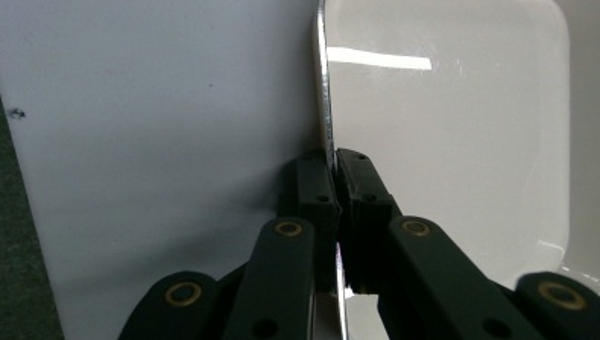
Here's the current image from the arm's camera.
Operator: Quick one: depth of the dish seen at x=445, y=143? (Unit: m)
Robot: Somewhere near 0.131 metres.
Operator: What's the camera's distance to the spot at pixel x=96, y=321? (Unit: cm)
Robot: Around 8.6 centimetres.
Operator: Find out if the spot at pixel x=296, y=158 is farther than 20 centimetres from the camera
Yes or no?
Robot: no
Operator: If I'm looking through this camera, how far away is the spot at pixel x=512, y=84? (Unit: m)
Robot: Looks like 0.133 metres.
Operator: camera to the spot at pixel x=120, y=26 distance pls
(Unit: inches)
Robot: Close to 3.3 inches.
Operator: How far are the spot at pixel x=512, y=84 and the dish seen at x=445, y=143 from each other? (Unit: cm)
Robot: roughly 3.7 centimetres
